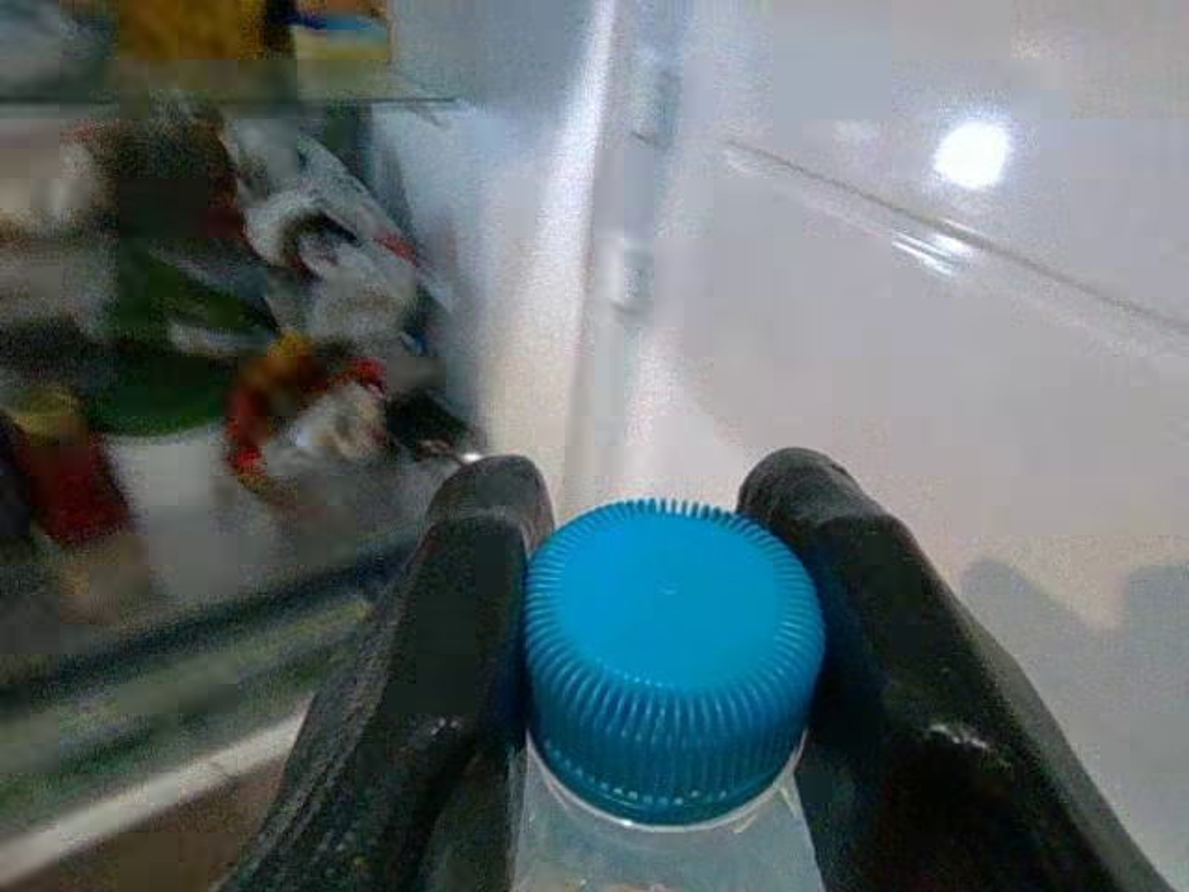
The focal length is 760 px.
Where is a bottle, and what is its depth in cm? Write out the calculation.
Pixel: (675, 636)
Endpoints: (529, 696), (810, 698)
Span in pixels = sqrt((810 - 529)^2 + (698 - 696)^2) = 281 px
Real span ≈ 2.5 cm
Distance = focal length * real span / span in pixels = 760 * 2.5 / 281 = 6.8 cm
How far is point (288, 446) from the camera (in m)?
0.532
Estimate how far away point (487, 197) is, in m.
0.492
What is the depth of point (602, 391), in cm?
43.7
